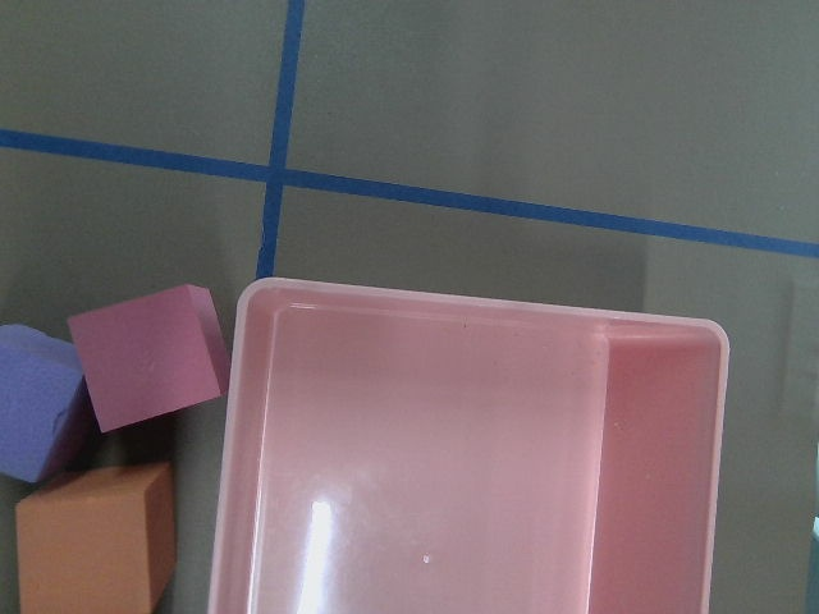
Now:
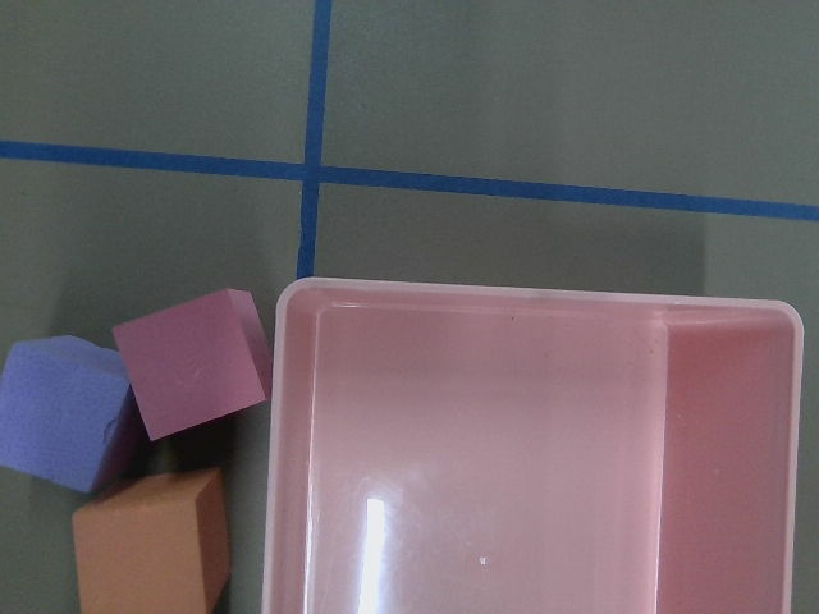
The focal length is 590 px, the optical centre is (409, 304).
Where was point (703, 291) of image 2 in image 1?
[642, 307]
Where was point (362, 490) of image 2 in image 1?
[312, 488]
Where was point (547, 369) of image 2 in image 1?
[495, 375]
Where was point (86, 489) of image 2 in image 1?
[32, 479]
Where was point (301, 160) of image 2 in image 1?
[266, 162]
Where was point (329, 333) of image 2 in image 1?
[286, 333]
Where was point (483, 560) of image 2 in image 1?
[426, 559]
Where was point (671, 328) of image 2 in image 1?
[611, 341]
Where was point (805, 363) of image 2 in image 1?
[732, 379]
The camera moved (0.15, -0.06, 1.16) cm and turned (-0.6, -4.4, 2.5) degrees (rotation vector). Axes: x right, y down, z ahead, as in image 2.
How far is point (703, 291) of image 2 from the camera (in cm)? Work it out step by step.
In image 1: (642, 307)
Lens distortion: small
Without the rotation = (642, 307) rotated by (0.6, 4.4, -2.5) degrees = (696, 289)
Parallax in x = 696 − 703 = -7 px, too small to triangulate
Depth ≈ 38.3 cm
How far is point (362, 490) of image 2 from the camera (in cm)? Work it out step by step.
In image 1: (312, 488)
Lens distortion: small
Without the rotation = (312, 488) rotated by (0.6, 4.4, -2.5) degrees = (366, 483)
Parallax in y = 483 − 490 = -7 px, too small to triangulate
Depth ≈ 36.1 cm
